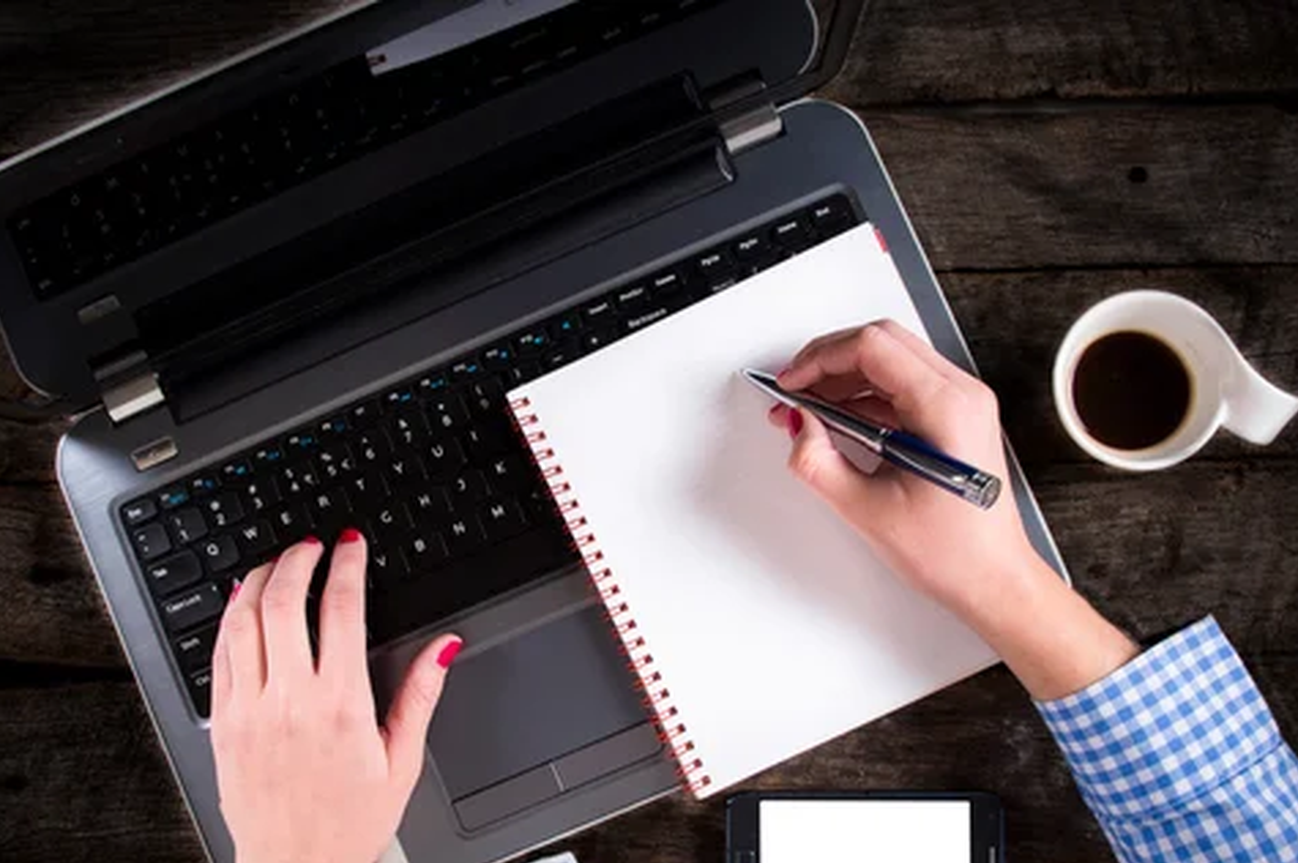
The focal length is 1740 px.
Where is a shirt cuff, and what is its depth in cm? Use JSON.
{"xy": [1165, 725], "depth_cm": 73.7}
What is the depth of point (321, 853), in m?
0.752
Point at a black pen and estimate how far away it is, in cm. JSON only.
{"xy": [892, 446], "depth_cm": 70.5}
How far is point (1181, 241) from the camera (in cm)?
84.3
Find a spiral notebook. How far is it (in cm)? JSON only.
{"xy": [736, 525], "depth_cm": 77.0}
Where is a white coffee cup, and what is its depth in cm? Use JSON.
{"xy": [1203, 370], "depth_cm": 78.4}
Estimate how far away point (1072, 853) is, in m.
0.847
